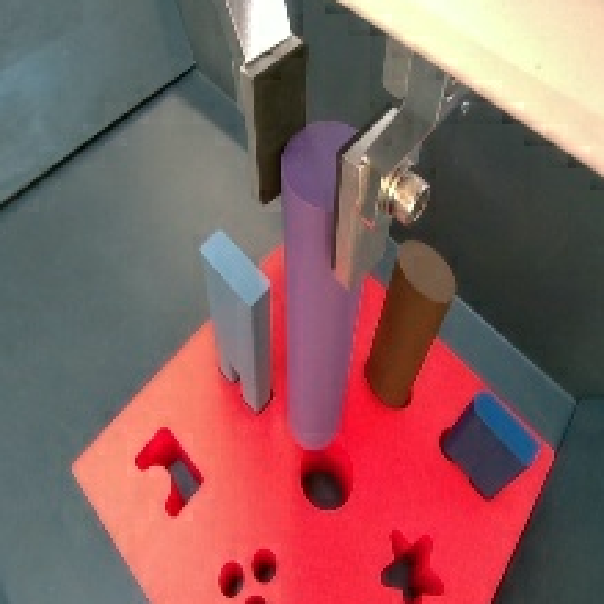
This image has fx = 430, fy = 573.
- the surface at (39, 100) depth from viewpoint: 17.2 inches.
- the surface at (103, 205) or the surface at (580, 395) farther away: The surface at (103, 205).
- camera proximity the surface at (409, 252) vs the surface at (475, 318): The surface at (409, 252).
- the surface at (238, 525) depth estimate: 10.4 inches.
